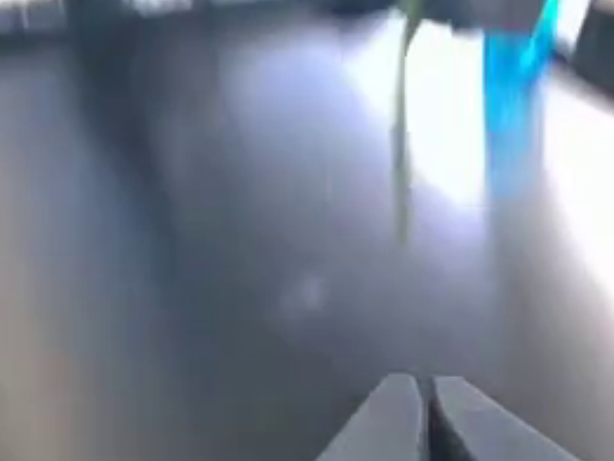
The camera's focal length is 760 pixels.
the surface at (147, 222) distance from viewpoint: 20.4 inches
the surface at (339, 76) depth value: 26.6 inches
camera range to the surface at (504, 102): 25.5 inches
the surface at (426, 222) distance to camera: 20.5 inches
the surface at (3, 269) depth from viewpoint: 18.9 inches
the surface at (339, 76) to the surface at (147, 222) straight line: 9.6 inches
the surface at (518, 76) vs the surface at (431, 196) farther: The surface at (518, 76)
